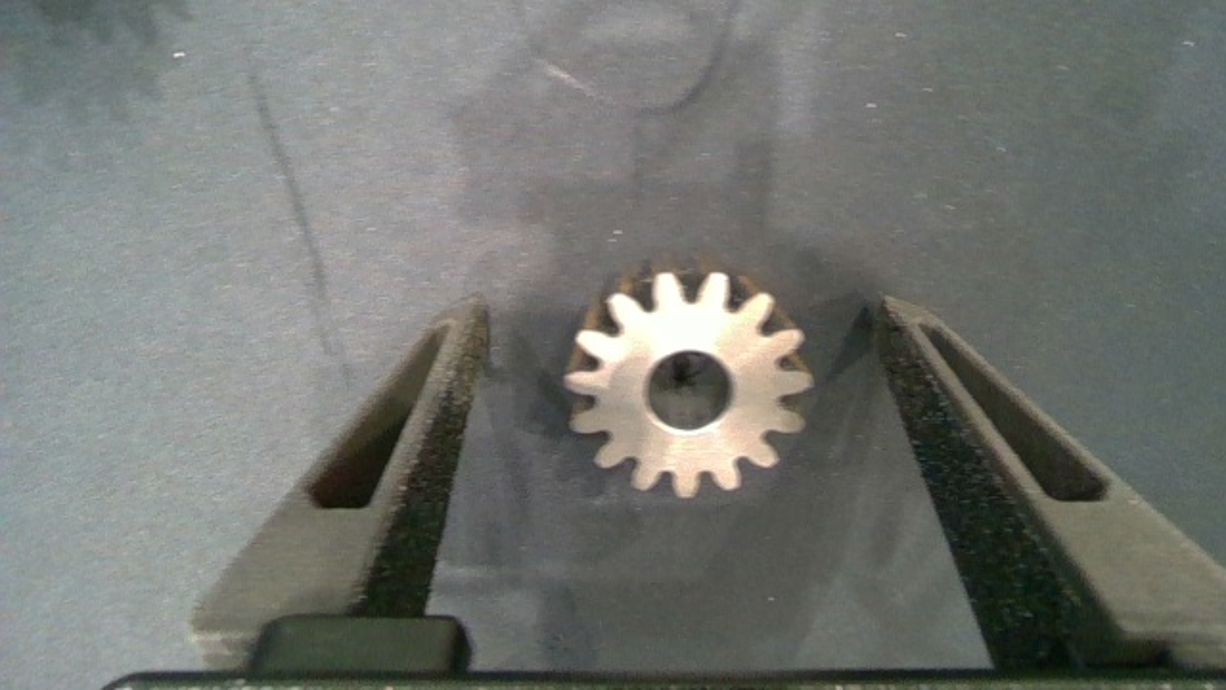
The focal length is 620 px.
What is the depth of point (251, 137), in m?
0.119
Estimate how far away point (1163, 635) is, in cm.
6.1
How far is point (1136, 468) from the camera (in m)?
0.137
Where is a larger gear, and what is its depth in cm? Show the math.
Location: (700, 328)
Opposite edges: (587, 396), (790, 370)
Size in pixels = √((790 − 587)² + (396 − 370)²) = 205 px
Physical size ≈ 3.5 cm
Depth = focal length × physical size / size in pixels = 620 × 3.5 / 205 = 10.6 cm
